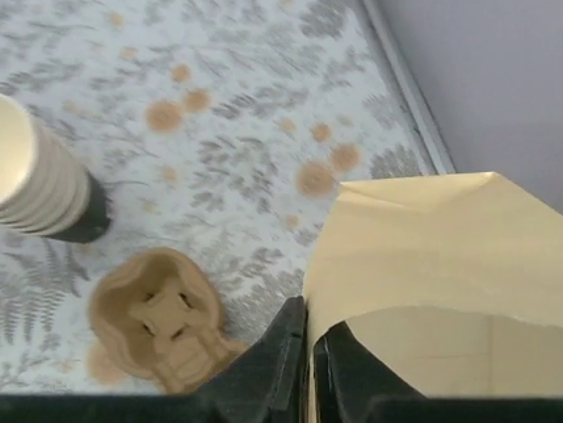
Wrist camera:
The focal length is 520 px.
Checking: how far is the spot at (366, 155) from my camera right now (centimetres)? -> 55.6
Checking: how far is the spot at (19, 323) from my camera right now (centimetres)? -> 53.3
Checking: how far is the spot at (148, 117) from my camera right now (centimetres)? -> 58.3
Checking: how far is the spot at (314, 57) from my camera right now (centimetres)? -> 59.0
